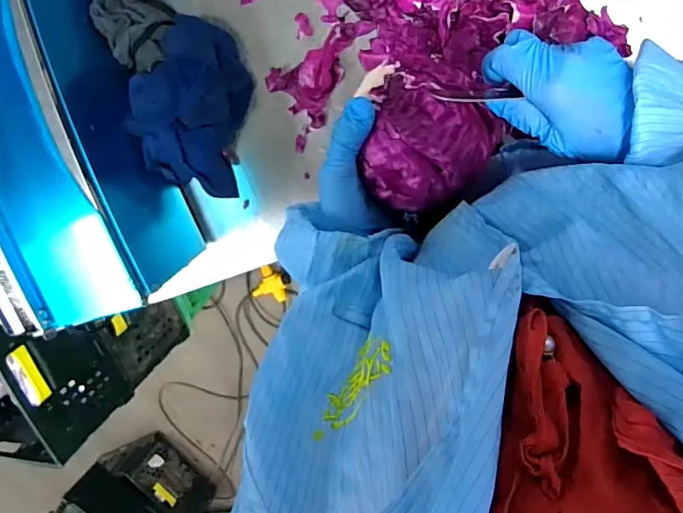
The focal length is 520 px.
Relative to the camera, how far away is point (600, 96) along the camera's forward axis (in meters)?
0.275

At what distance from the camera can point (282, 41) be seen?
52.9 centimetres

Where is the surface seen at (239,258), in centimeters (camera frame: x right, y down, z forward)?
(-12.9, 0.4, 64.3)

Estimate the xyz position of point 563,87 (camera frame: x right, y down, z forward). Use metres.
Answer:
(0.135, -0.098, 0.278)

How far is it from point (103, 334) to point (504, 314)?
1.023m

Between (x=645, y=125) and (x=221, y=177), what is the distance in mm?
461

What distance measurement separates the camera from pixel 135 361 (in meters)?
1.111

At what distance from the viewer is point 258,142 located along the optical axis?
0.600 m

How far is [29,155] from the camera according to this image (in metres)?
0.482

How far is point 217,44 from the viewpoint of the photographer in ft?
1.684

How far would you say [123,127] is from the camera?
21.14 inches

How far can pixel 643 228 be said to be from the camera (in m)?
0.225

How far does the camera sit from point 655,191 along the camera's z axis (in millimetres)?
239

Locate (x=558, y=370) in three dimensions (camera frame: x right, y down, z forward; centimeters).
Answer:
(8.5, 4.7, 18.7)
